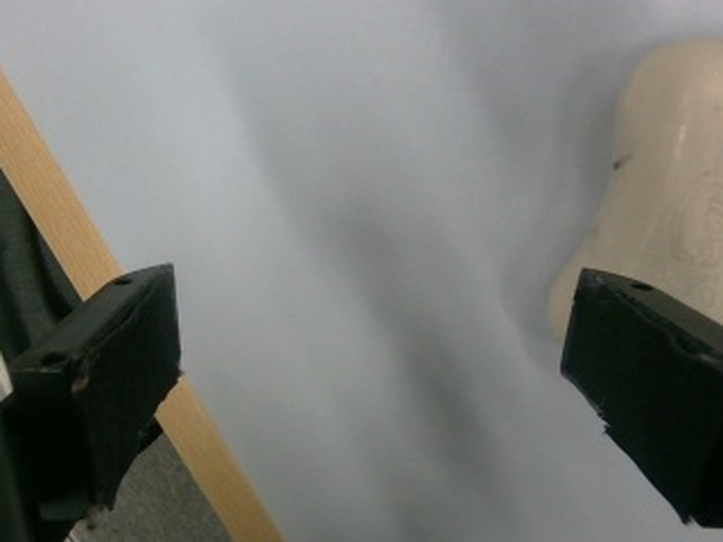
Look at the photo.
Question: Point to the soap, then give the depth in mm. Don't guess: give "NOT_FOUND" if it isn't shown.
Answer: 692,193, 134 mm

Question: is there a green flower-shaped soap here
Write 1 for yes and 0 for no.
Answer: 0

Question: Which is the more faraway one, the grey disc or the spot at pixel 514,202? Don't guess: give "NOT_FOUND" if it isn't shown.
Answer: NOT_FOUND

